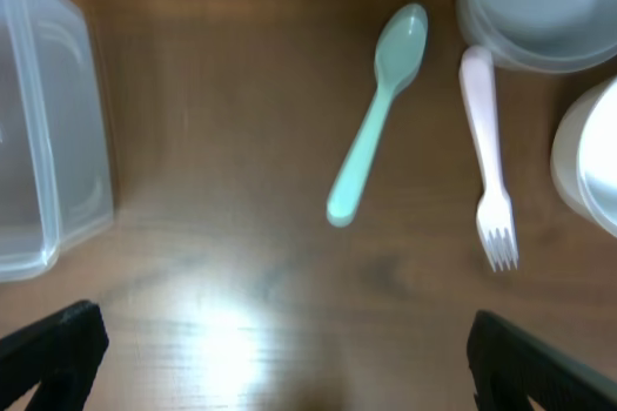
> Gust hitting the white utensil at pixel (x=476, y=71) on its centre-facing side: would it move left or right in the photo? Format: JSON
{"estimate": "right"}
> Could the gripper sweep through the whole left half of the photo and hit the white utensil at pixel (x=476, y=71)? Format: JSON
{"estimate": "no"}
